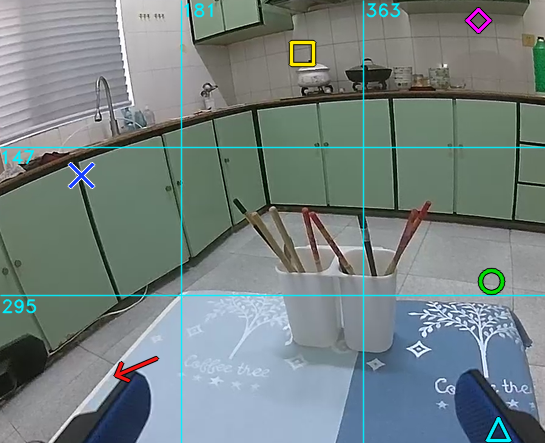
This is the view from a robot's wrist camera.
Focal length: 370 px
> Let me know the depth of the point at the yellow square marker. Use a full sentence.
The point at the yellow square marker lies at roughly 9.0 ft from the camera.
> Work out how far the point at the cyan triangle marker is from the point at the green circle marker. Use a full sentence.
The point at the cyan triangle marker and the point at the green circle marker are 5.4 ft apart.
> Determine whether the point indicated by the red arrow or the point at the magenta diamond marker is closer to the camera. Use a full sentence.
Looking at the point indicated by the red arrow and the point at the magenta diamond marker, the camera sits closer to the point indicated by the red arrow.
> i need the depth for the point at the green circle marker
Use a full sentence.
Along the camera's viewing axis, the point at the green circle marker is 4.7 ft out.
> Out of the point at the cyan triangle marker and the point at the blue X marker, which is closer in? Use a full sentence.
Of the two, the point at the cyan triangle marker and the point at the blue X marker, the one nearest the camera is the point at the cyan triangle marker.
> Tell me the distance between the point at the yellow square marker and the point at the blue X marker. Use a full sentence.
From the point at the yellow square marker to the point at the blue X marker it is 6.5 ft.
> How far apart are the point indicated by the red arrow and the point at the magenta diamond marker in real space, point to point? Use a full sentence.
Taking depth into account, the point indicated by the red arrow and the point at the magenta diamond marker are 8.9 ft apart.
